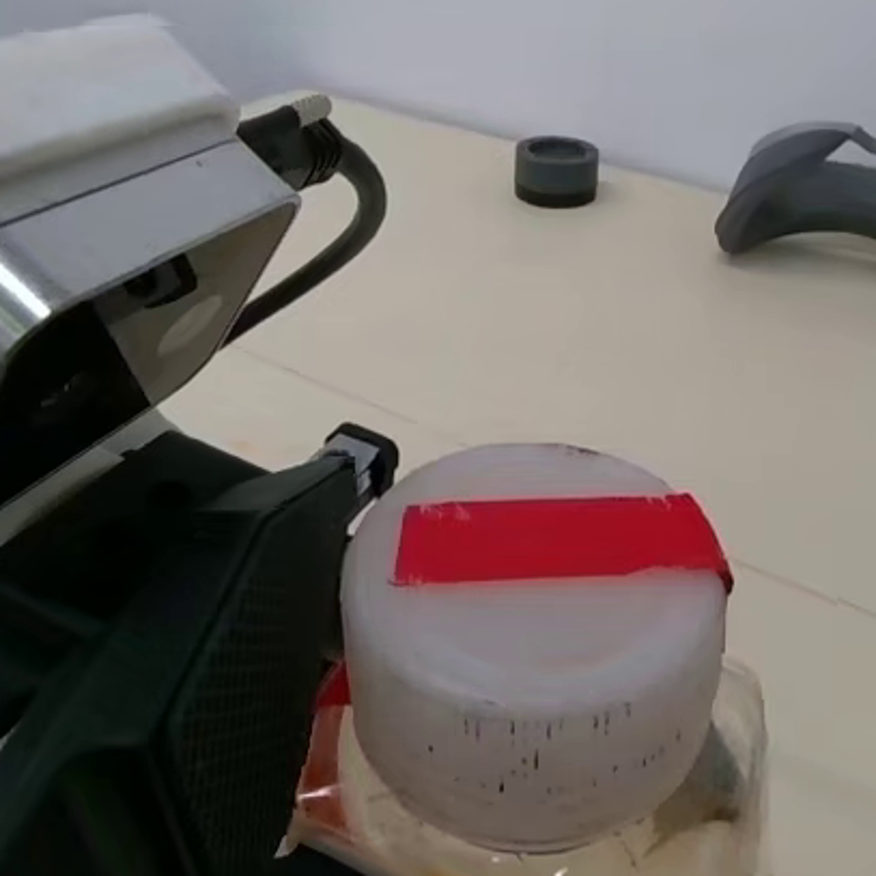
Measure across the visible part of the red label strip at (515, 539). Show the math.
Real size ~ 3.5 cm
Opposite edges: (401, 538), (718, 542)
Apparent size = sqrt((718 - 401)**2 + (542 - 538)**2) = 317 px
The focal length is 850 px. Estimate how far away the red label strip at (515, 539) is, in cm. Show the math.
Depth = focal length * real size / apparent size = 850 * 3.5 / 317 = 9.4 cm
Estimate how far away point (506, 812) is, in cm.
8.4
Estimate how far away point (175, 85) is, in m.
0.094
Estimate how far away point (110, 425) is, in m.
0.108
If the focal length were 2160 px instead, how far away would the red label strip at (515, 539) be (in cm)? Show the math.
Depth = focal length * real size / apparent size = 2160 * 3.5 / 317 = 23.8 cm
